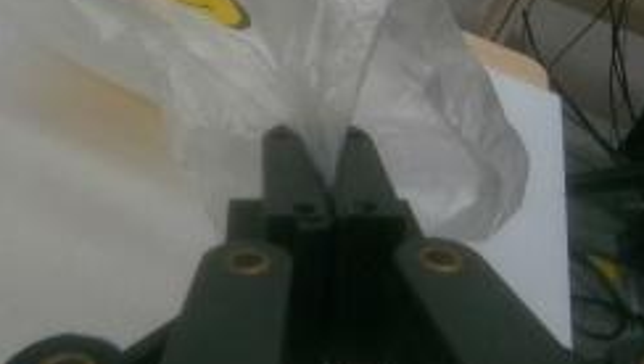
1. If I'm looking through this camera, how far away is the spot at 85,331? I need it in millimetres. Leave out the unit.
236
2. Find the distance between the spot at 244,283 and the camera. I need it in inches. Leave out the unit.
2.7
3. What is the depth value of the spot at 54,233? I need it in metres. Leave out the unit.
0.260
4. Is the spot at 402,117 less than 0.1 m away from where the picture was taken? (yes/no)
no
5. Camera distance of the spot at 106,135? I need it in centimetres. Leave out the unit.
31.1
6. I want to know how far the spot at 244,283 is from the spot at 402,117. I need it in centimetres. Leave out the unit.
10.6
